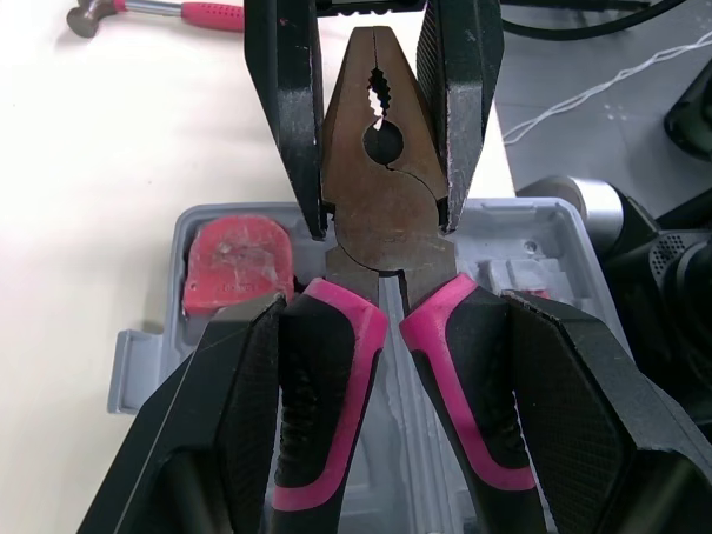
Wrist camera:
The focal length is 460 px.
### Depth to the hammer seen at (152, 7), please. A rough figure will do.
It's 35 centimetres away.

### Which one's further back, the surface at (552, 474) or the surface at (150, 295)?
The surface at (150, 295) is more distant.

### What distance separates the red tape measure seen at (240, 265) from the camera? A rough figure will do.
26 centimetres or so.

